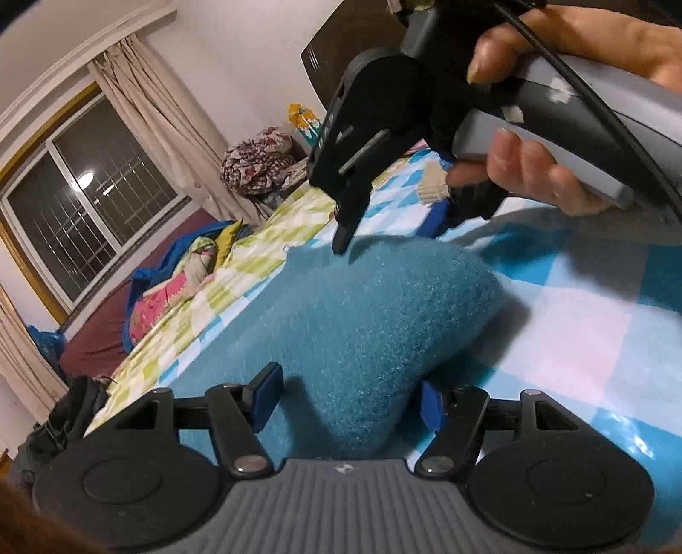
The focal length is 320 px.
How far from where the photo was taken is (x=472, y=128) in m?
0.13

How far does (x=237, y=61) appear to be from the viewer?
1.66 m

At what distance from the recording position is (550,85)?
0.08 metres

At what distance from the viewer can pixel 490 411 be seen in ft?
0.29

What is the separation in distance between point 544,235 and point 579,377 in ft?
0.40

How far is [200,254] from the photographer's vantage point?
1.67m

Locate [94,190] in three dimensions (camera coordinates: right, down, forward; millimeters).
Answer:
(-1920, -808, 1794)

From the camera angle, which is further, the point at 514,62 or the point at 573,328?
the point at 573,328

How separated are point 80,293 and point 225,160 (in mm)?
1537

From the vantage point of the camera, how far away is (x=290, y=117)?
1.72m

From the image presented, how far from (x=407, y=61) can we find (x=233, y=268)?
0.84 m

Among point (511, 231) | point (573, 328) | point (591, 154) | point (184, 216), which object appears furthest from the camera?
point (184, 216)

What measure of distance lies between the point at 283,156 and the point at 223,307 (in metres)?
1.58

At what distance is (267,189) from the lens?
1.89 metres

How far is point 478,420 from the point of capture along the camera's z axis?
0.08m

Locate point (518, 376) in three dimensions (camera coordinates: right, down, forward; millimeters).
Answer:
(81, 38, 130)

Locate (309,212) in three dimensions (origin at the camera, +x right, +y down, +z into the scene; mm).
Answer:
(-87, -209, 782)

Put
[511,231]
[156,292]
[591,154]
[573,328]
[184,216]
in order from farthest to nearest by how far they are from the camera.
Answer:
1. [184,216]
2. [156,292]
3. [511,231]
4. [573,328]
5. [591,154]

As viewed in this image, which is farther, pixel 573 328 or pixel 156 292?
pixel 156 292

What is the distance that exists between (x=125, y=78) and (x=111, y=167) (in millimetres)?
724

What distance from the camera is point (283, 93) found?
166.4 centimetres

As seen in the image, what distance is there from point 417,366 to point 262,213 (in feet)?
6.76

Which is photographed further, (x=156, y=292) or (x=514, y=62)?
(x=156, y=292)
